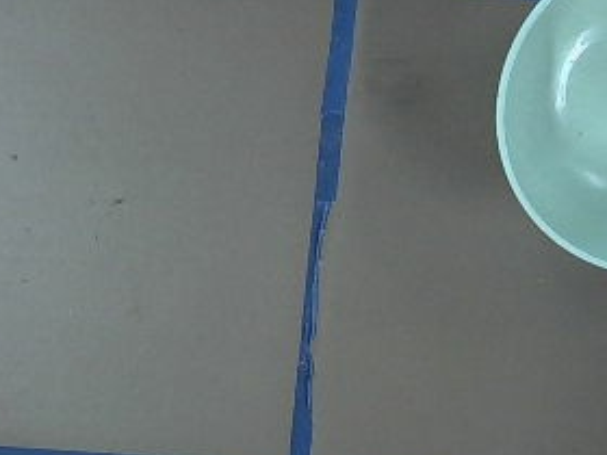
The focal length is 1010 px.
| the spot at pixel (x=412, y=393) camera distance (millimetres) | 489 |
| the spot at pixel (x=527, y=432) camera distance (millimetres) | 494 |
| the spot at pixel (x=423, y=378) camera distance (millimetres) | 487 |
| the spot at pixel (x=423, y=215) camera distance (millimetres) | 465 |
